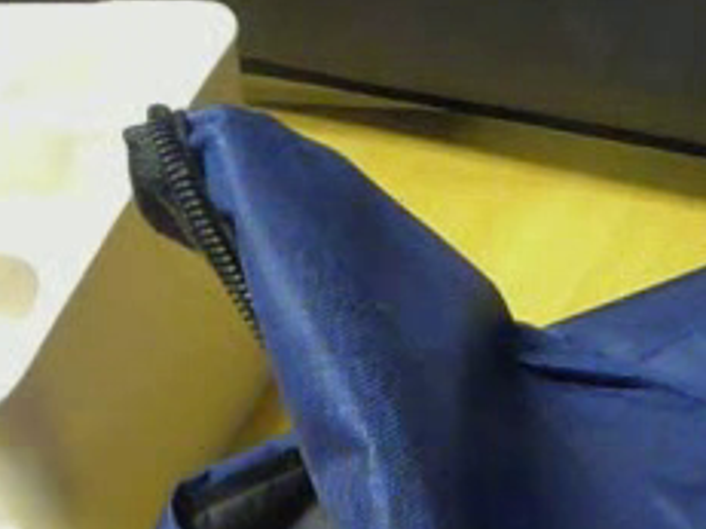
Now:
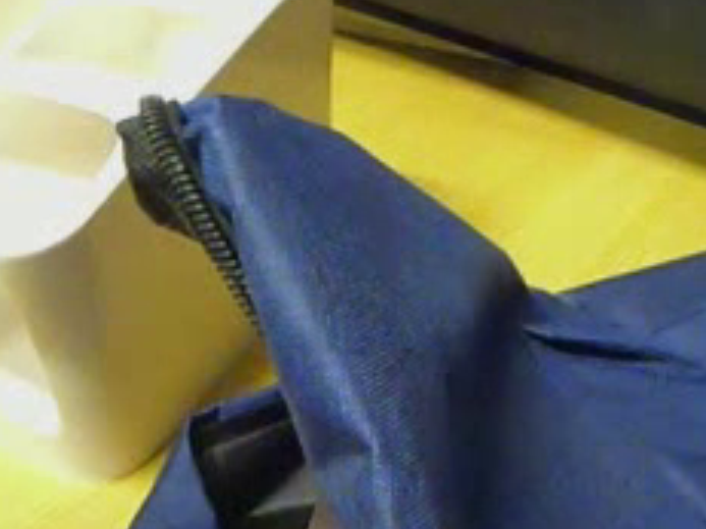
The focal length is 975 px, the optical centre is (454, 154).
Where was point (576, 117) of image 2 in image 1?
[521, 159]
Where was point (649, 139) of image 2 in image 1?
[602, 171]
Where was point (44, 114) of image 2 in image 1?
out of view
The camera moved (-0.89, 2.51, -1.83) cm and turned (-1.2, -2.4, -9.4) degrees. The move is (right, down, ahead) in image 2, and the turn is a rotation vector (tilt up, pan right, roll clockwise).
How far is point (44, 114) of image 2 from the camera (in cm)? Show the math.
Match in image 1: out of view, so can't triangulate
Estimated depth ≈ 34.8 cm
